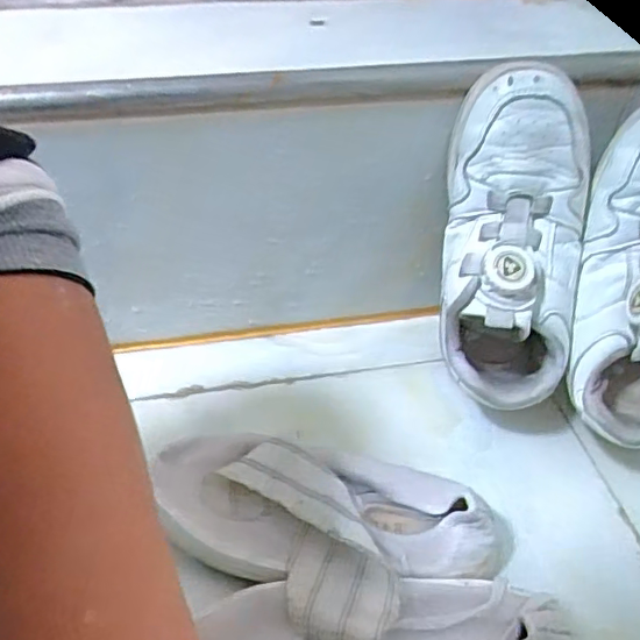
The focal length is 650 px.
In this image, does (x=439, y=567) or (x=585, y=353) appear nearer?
(x=439, y=567)

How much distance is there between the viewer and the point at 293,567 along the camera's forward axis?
1.105 ft

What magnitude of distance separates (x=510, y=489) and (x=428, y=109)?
240 mm

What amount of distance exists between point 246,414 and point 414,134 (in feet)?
0.71

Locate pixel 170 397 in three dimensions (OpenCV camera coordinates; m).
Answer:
(-0.103, 0.053, 0.446)

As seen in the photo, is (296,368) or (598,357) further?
(296,368)

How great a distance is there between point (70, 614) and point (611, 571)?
29.7 centimetres

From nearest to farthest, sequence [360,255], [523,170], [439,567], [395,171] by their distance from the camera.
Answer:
[439,567] < [523,170] < [395,171] < [360,255]

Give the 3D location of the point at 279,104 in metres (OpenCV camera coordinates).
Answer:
(-0.023, -0.124, 0.373)

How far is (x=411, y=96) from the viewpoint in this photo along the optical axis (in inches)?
15.50

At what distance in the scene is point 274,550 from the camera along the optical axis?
34.5cm

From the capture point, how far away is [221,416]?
44.4cm

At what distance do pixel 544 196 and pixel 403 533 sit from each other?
210 mm

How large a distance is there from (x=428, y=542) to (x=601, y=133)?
0.921 feet

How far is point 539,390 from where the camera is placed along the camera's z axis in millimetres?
386

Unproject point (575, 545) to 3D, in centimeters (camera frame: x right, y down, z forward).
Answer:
(14.6, 12.9, 37.2)

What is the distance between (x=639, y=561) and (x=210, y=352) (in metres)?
0.30

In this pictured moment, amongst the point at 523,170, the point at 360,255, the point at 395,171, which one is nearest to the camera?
the point at 523,170

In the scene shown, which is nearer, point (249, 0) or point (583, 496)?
point (583, 496)

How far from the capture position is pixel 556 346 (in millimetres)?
392

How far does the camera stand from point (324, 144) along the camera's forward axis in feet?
1.29

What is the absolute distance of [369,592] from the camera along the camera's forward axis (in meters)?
0.32

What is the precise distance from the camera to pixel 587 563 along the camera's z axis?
363 mm
